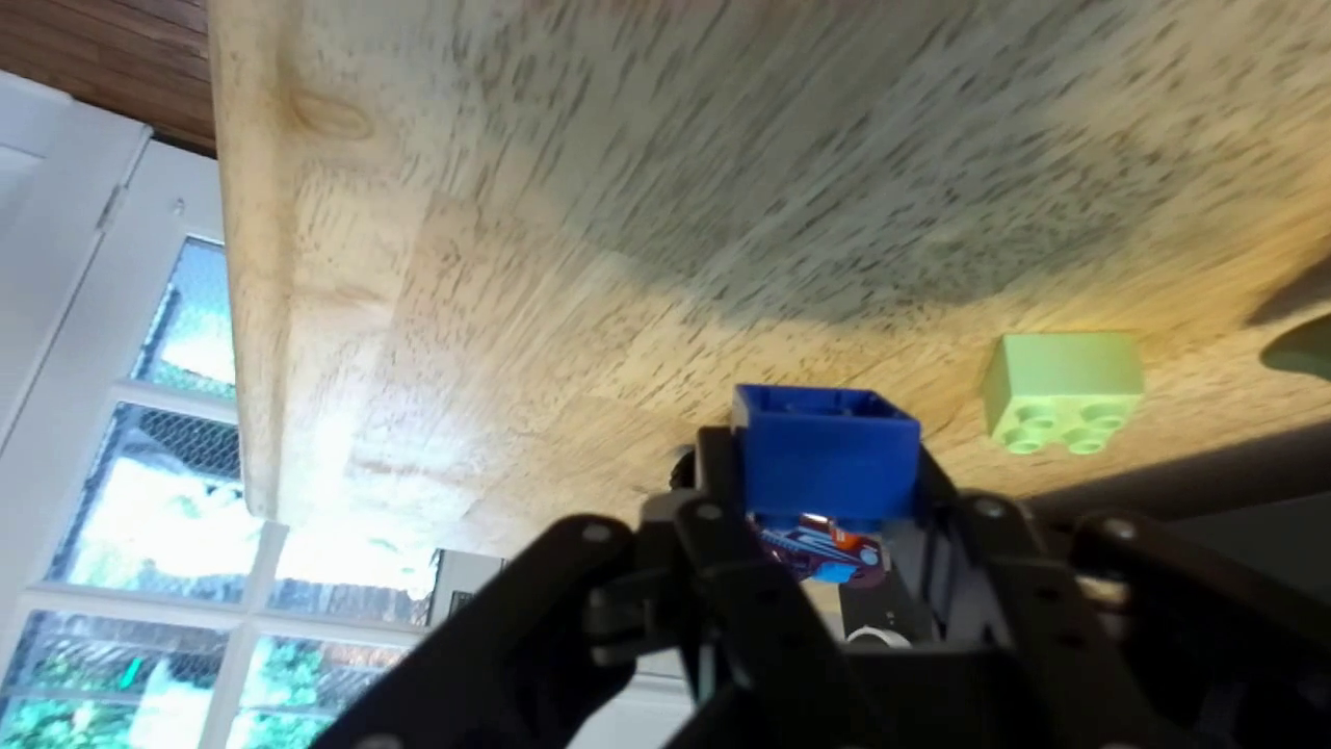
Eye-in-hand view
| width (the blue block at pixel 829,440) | 34 millimeters |
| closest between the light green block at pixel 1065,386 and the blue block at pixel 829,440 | the blue block |
